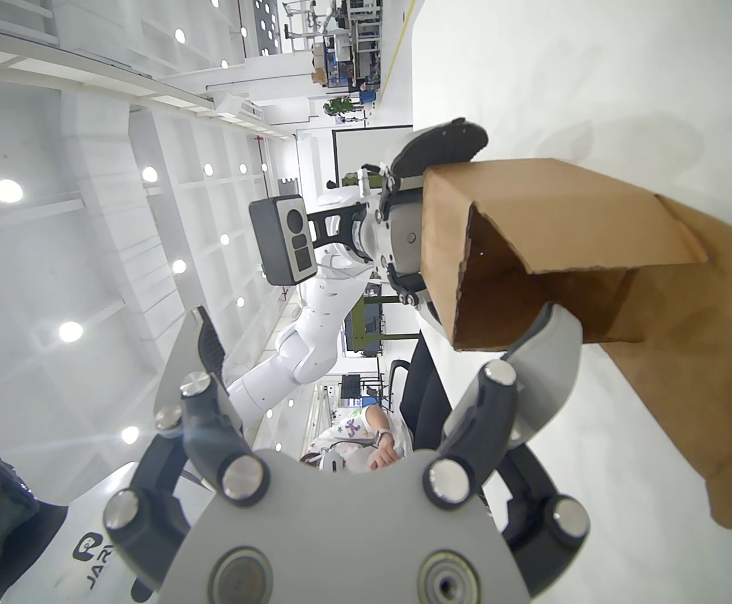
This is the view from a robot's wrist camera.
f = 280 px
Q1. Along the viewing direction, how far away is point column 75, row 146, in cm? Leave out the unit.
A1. 308.6

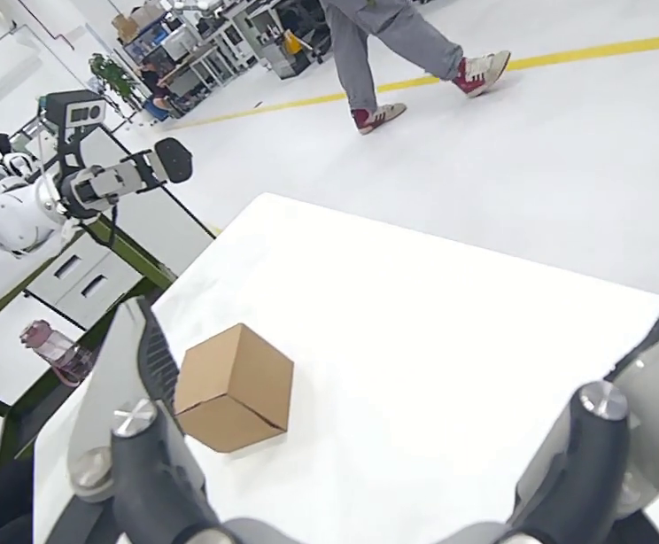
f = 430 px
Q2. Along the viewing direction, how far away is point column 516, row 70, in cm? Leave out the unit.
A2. 191.0

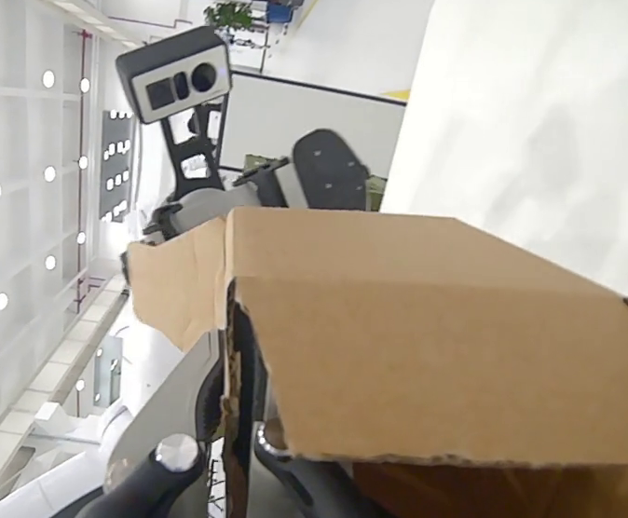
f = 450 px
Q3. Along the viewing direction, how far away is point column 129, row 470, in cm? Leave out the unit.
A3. 7.6

